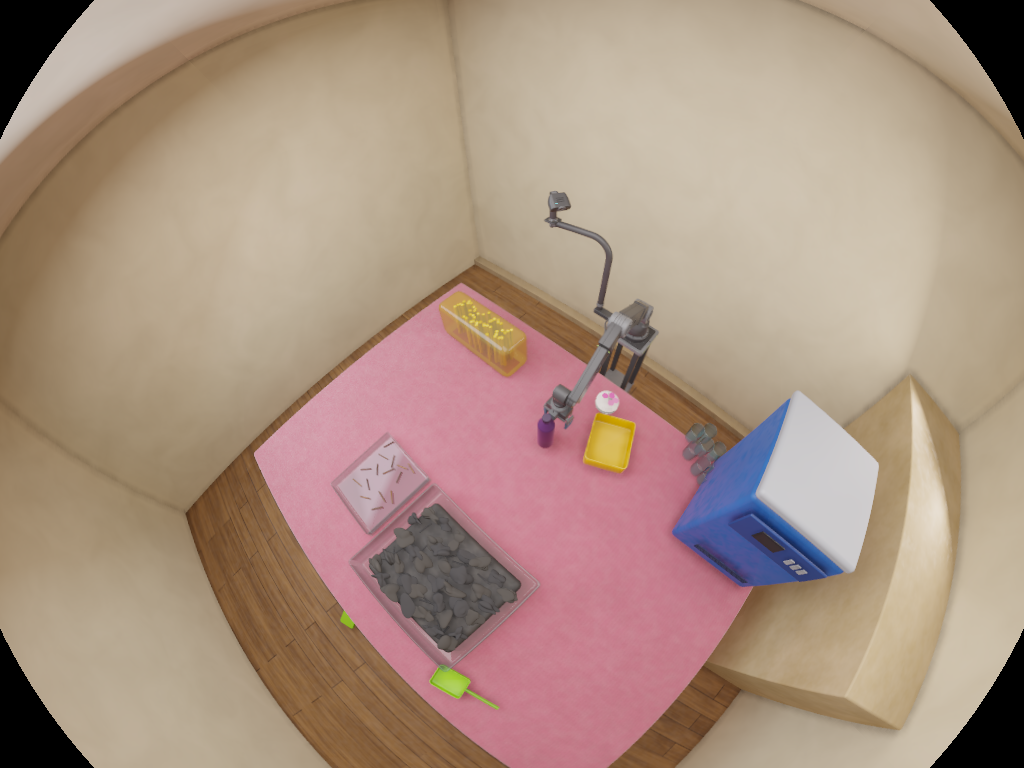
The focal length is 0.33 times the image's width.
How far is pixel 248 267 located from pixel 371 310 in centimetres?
114.0

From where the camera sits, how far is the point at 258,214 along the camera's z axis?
4.766ft

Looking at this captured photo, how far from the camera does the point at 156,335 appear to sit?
1.250 meters

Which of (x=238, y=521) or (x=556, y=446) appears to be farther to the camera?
(x=238, y=521)

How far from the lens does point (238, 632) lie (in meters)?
1.440

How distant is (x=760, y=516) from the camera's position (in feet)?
2.277

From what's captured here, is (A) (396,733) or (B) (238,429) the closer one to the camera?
(A) (396,733)

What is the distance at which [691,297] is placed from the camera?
1845mm

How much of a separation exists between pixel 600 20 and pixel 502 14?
668 millimetres

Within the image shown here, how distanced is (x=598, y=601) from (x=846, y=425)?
6.076 feet

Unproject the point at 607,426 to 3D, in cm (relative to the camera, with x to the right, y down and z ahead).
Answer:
(42.0, 18.7, 145.7)

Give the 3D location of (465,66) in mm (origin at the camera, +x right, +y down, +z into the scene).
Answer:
(-321, -2191, 1624)

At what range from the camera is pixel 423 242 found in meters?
2.609

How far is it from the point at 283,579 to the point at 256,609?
1.247 feet

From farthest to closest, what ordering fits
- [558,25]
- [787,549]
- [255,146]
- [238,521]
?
[238,521] > [255,146] > [558,25] > [787,549]

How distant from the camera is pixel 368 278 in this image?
2.413m

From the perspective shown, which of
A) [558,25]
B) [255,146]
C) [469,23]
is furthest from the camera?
[469,23]

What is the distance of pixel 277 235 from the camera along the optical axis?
5.368 ft

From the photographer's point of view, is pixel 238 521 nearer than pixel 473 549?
No

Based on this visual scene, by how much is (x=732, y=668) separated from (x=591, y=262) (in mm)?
2574

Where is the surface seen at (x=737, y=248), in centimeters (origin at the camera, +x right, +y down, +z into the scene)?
(116.6, -70.1, 140.7)

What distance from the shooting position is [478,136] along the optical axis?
2.086 m

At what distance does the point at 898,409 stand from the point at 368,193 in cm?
337.8
